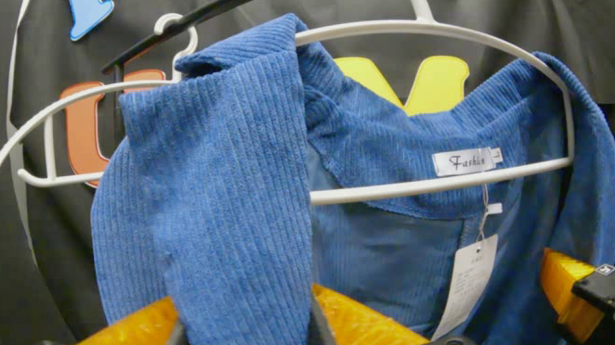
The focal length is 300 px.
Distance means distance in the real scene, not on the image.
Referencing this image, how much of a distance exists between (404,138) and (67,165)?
0.674 meters

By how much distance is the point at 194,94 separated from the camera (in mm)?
89

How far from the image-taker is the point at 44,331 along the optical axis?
430 mm

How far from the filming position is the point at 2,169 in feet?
1.319

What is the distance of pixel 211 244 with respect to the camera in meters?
0.087

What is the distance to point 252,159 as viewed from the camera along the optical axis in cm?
9.1

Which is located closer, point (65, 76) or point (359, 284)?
point (359, 284)

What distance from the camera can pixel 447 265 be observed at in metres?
0.153

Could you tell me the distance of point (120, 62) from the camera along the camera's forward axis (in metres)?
0.305

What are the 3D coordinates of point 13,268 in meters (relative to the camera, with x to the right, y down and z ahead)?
(-0.662, 0.279, 0.397)

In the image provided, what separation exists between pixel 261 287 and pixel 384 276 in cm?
9.2

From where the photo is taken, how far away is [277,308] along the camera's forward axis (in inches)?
3.57

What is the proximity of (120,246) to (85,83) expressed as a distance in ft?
2.017

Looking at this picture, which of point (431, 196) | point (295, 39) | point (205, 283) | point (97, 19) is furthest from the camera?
point (97, 19)

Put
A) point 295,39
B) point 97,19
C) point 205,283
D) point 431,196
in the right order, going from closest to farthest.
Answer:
point 205,283
point 295,39
point 431,196
point 97,19

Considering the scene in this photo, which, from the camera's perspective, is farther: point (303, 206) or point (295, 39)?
point (295, 39)

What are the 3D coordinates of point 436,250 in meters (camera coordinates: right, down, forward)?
(0.075, 0.050, 0.154)

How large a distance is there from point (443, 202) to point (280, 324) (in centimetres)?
10.6

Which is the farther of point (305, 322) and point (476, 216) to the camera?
point (476, 216)

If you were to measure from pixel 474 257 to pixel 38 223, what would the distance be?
2.781 ft

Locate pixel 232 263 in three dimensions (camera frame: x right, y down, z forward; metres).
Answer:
(-0.022, 0.033, 0.087)

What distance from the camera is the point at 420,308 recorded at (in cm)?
15.6

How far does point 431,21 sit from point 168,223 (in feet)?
0.530
